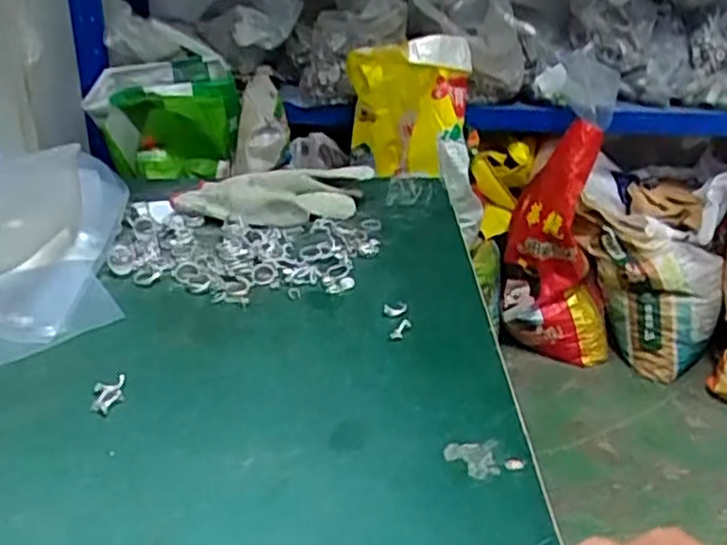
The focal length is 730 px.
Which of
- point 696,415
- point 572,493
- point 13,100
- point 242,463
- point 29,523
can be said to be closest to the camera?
point 29,523

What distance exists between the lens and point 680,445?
1611 millimetres

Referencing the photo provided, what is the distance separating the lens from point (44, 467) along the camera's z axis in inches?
16.97

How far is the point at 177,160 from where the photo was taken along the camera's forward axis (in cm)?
175.9

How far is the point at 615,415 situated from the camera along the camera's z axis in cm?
166.6

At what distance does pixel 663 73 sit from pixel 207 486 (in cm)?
177.9

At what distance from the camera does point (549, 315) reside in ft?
5.987

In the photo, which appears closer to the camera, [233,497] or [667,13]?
[233,497]

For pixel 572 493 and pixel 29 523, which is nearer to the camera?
pixel 29 523

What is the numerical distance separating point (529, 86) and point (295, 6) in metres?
0.622

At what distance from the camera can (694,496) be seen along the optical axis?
1.496m

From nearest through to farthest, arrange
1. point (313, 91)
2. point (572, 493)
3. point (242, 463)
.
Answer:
point (242, 463) → point (572, 493) → point (313, 91)

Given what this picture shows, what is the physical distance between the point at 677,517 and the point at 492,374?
118.9 cm

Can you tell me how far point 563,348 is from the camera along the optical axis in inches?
74.02

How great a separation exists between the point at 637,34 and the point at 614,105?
0.262m

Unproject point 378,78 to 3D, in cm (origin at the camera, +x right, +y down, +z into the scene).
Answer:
(3.5, -44.3, 166.6)

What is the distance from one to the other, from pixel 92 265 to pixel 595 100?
143.9 cm

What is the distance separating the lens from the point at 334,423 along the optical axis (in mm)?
468

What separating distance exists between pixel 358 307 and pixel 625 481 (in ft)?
3.800

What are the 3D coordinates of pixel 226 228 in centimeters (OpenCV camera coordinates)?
(-13.4, -4.2, 71.3)

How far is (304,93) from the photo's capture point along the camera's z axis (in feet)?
6.211

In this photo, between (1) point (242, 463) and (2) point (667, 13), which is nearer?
(1) point (242, 463)

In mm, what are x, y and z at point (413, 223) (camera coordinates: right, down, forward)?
(51, -50, 744)
